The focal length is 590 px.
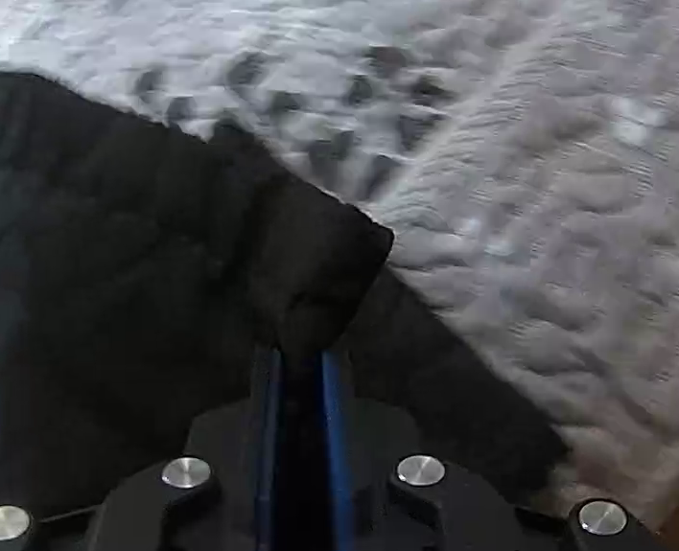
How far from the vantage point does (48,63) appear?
342 millimetres

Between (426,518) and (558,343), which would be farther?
(558,343)

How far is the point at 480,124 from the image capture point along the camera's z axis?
0.226m

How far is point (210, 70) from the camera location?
0.284 metres

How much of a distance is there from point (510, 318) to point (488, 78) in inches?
4.10

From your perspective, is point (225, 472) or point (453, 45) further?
point (453, 45)

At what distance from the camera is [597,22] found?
0.748 ft

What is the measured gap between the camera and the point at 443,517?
72 mm

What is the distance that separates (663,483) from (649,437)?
1.6cm

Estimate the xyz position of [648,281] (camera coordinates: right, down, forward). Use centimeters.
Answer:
(10.5, 0.4, 18.3)

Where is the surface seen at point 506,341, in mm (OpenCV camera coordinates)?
(56, 23, 192)

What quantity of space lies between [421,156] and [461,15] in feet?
0.257

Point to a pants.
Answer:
(109, 243)

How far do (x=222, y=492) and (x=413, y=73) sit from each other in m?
0.210

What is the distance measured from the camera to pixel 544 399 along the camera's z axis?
181 millimetres

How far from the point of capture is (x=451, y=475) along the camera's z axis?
0.081 metres

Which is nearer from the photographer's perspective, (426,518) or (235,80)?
(426,518)

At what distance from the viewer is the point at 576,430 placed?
174mm
